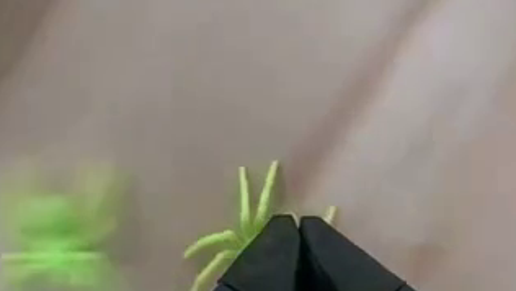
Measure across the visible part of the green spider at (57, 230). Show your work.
Physical size ≈ 2.2 cm
Edge pixels: (4, 230), (115, 230)
Size in pixels = 115 − 4 = 111 px
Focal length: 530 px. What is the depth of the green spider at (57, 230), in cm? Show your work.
Depth = focal length × physical size / size in pixels = 530 × 2.2 / 111 = 10.5 cm
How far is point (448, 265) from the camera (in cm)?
11.9
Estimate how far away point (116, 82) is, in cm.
10.6
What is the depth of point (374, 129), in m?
0.114
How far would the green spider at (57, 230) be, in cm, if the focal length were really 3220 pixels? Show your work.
Depth = focal length × physical size / size in pixels = 3220 × 2.2 / 111 = 63.8 cm
